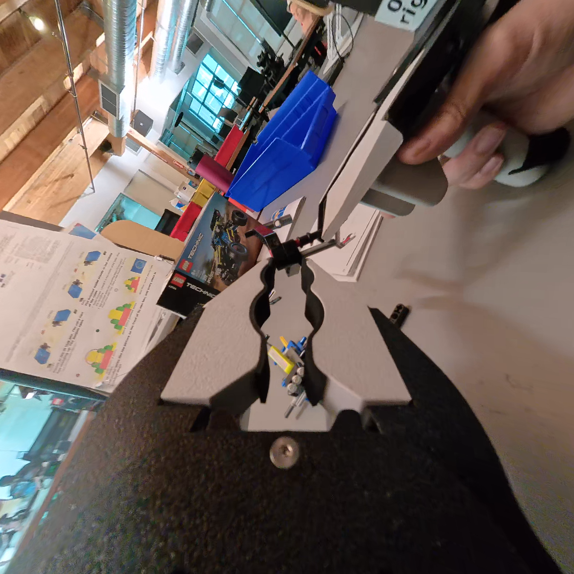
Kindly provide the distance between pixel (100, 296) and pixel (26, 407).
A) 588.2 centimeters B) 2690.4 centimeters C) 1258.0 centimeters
A)
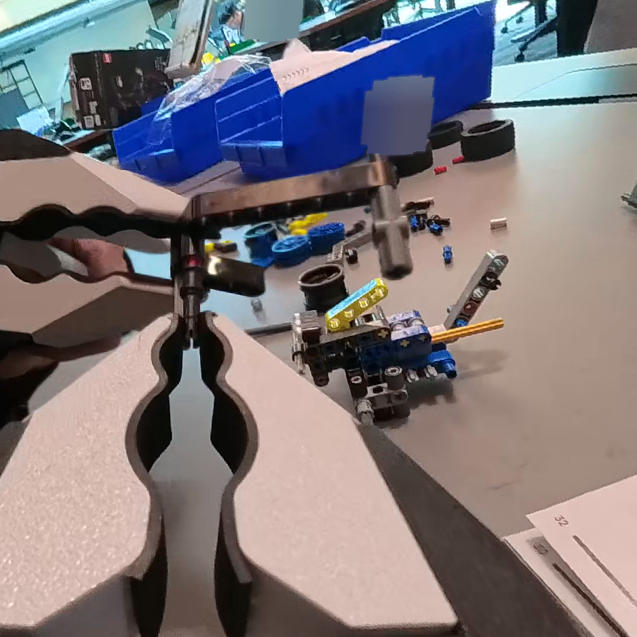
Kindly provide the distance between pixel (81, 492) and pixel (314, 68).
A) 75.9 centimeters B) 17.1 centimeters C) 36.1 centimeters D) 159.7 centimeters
A)
